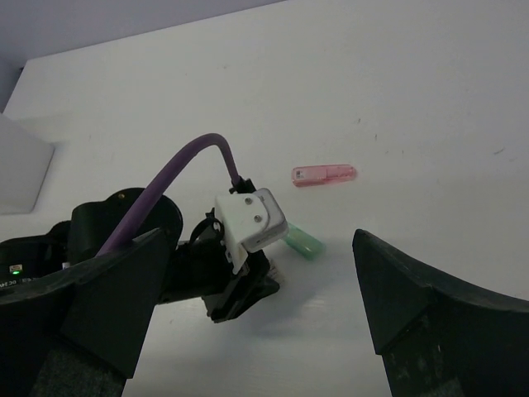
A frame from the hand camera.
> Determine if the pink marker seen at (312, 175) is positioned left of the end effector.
No.
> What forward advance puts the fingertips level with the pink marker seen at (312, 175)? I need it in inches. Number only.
8.8
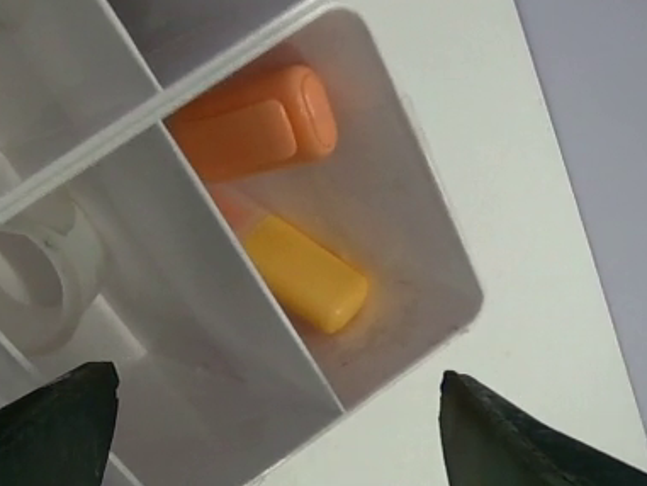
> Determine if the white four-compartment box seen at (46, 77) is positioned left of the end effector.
Yes.
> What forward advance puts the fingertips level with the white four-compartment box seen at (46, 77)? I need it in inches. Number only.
2.5
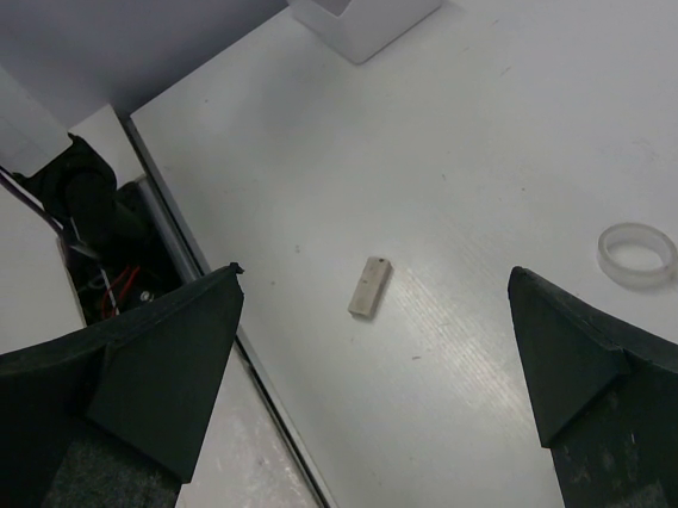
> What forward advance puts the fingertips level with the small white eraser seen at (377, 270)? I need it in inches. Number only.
6.0
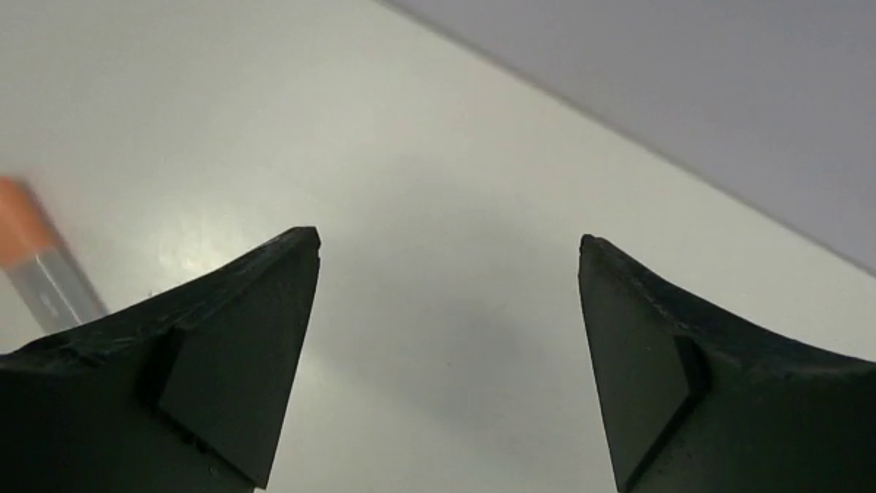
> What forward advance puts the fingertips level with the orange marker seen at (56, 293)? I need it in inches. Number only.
2.1
